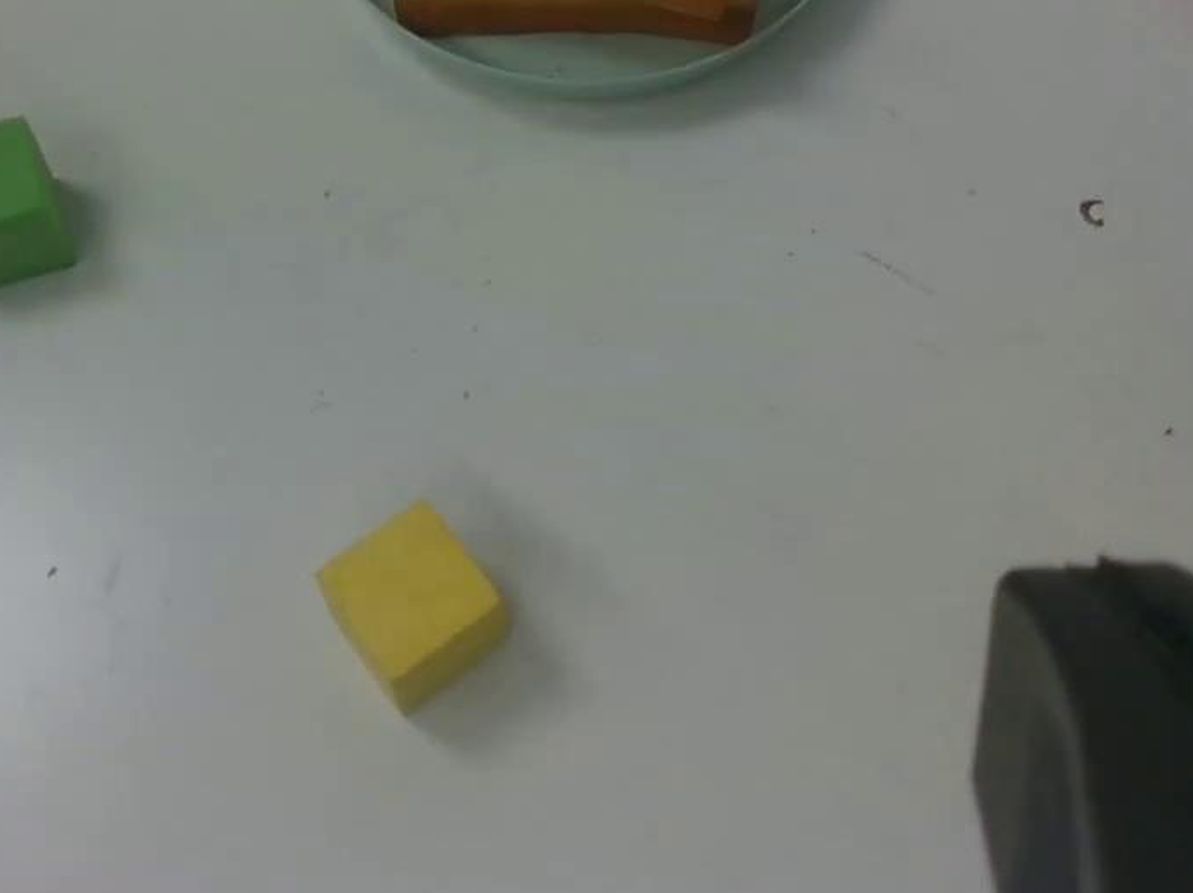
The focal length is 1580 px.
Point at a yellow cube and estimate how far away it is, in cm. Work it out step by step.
Position in the image: (415, 604)
Opposite edges: (366, 537), (464, 673)
Span in the image = √((464 − 366)² + (673 − 537)²) = 168 px
True span ≈ 4.4 cm
Depth = focal length × true span / span in the image = 1580 × 4.4 / 168 = 41.4 cm
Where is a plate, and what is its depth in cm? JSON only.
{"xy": [570, 65], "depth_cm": 51.2}
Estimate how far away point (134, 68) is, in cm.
52.2
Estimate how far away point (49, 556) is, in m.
0.443
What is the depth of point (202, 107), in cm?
51.4
